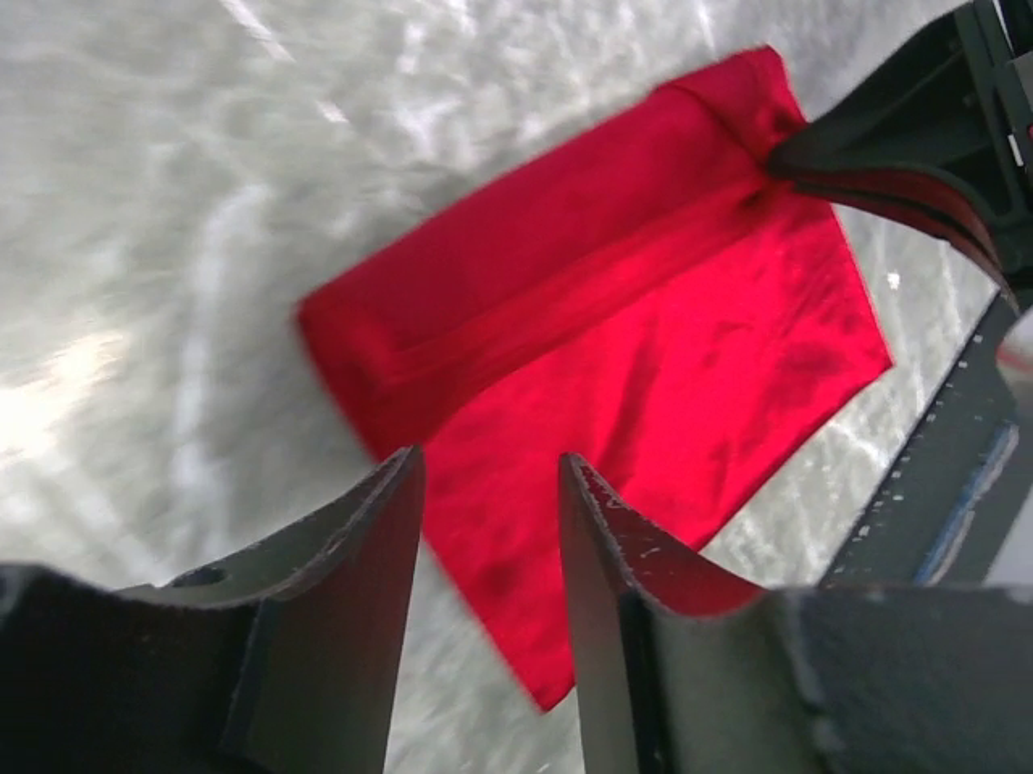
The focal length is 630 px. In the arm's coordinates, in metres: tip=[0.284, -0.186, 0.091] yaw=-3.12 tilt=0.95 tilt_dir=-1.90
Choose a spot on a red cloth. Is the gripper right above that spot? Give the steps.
Red cloth: at (636, 305)
Where the gripper would land: (404, 438)
Offset right in the image ≈ 0.095 m
Offset up in the image ≈ 0.052 m
Image right, in the arm's axes = (cos(yaw), sin(yaw)) = (cos(-3.12), sin(-3.12)) = (-1.000, -0.022)
Image up, in the arm's axes = (-sin(yaw), cos(yaw)) = (0.022, -1.000)
Move = offset right × image right + offset up × image up = 0.095 × (-1.000, -0.022) + 0.052 × (0.022, -1.000) = (-0.094, -0.054) m
Target = tip + move = (0.284, -0.186) + (-0.094, -0.054) = (0.190, -0.240) m
Distance to move = √((-0.094)² + (-0.054)²) = 0.108 m
Lined up (within 0.02 m)? 0.108 ≥ 0.02, so no
